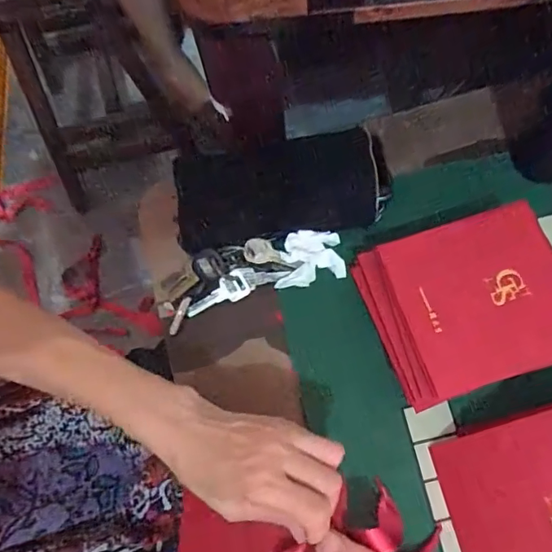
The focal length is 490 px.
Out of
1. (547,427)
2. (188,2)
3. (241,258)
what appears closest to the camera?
(547,427)

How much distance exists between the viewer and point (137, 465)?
50.4 centimetres

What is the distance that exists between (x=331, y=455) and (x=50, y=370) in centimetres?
20.3

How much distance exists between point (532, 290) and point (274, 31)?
0.970ft

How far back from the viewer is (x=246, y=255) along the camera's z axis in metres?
0.458

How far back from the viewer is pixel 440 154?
510 millimetres

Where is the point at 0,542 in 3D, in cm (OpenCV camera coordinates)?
(-21.0, 21.0, 39.6)

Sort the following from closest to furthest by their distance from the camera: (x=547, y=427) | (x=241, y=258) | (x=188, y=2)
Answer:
(x=547, y=427) < (x=188, y=2) < (x=241, y=258)

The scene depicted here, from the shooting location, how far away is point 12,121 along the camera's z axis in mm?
1208

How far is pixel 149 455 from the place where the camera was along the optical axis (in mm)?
517

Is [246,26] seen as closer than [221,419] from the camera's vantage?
No

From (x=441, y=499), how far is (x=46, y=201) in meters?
1.040

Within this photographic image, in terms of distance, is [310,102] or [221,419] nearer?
[221,419]

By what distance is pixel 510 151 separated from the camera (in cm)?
49.4

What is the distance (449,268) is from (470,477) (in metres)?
0.171

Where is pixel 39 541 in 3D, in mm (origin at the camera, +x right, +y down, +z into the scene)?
(-191, 221, 416)

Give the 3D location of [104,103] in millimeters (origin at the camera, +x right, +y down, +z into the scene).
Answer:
(-362, -370, 1164)

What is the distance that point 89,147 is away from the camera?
3.462 ft

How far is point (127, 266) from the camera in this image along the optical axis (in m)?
1.136

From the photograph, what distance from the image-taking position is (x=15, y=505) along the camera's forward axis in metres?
0.420

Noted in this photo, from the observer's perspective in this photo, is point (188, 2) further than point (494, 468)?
Yes

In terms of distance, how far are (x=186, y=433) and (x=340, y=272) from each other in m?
0.205

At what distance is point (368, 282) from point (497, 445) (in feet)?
0.565
